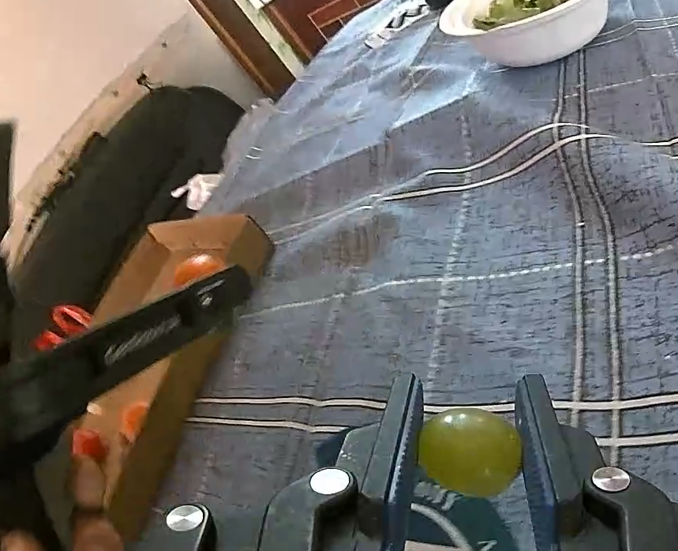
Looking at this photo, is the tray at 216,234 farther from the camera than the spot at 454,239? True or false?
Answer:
True.
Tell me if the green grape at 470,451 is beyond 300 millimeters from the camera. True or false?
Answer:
False.
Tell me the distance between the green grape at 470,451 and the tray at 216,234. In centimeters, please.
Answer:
I get 37 centimeters.
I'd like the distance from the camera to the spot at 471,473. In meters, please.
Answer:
Estimated at 0.10 meters.
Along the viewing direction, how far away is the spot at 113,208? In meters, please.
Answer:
Its depth is about 1.28 meters.
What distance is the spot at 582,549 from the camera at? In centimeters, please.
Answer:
Approximately 6 centimeters.
